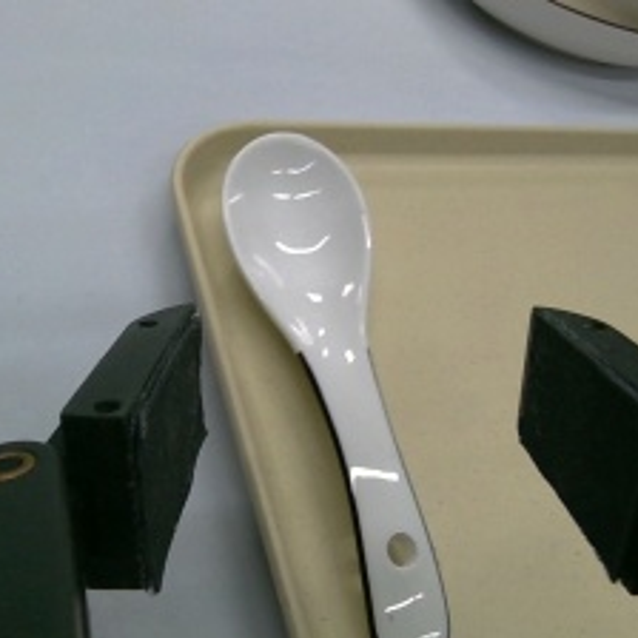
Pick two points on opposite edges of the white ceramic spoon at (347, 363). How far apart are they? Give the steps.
Real size ≈ 13.2 cm
Opposite edges: (266, 138), (446, 637)
Apparent size = √((446 − 266)² + (637 − 138)²) = 530 px
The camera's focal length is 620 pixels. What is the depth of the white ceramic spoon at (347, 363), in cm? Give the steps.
Distance from the camera = focal length × real size / apparent size = 620 × 13.2 / 530 = 15.4 cm
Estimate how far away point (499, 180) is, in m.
0.228
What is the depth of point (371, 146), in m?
0.214
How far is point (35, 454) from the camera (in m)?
0.070
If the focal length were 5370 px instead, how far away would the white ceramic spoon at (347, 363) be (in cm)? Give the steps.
Distance from the camera = focal length × real size / apparent size = 5370 × 13.2 / 530 = 133.7 cm
